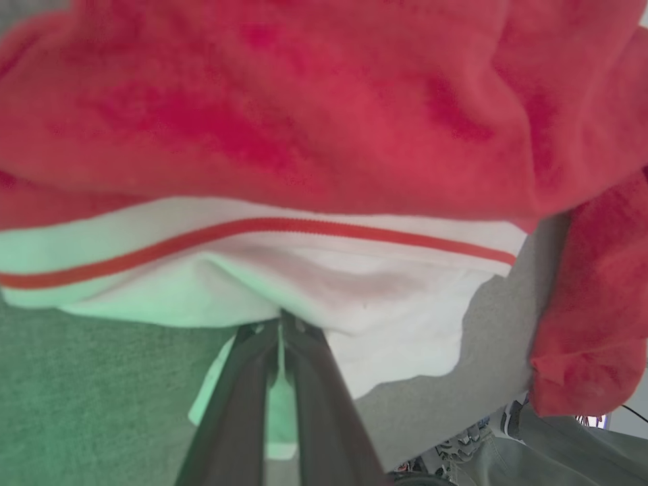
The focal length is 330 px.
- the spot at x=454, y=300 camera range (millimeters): 132
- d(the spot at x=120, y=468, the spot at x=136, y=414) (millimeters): 18
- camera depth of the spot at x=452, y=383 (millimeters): 179
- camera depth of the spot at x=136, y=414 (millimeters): 80
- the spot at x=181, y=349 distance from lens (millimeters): 82
